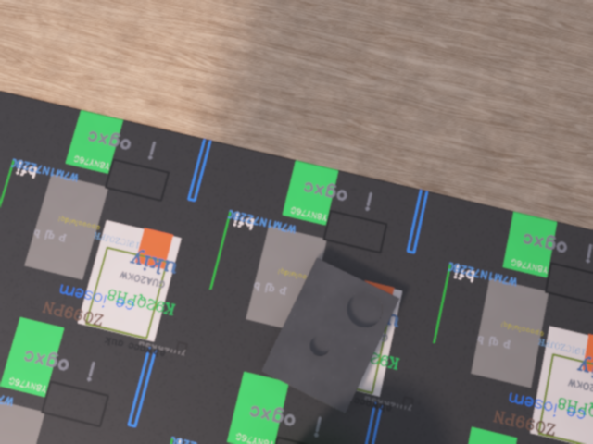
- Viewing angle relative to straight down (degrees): 7
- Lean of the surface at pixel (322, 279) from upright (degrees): 90
